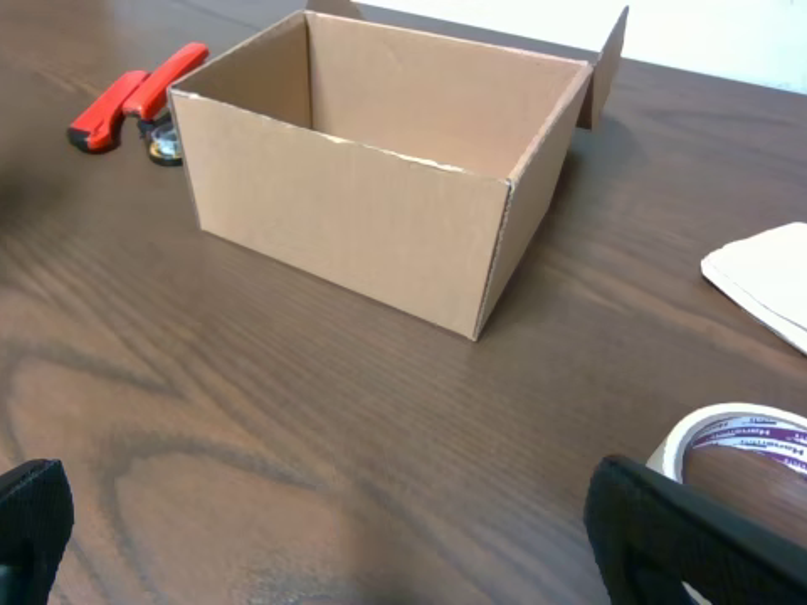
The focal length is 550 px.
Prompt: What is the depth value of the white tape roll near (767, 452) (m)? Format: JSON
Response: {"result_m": 0.240}

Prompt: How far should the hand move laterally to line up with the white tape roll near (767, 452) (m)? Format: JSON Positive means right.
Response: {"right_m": 0.196}

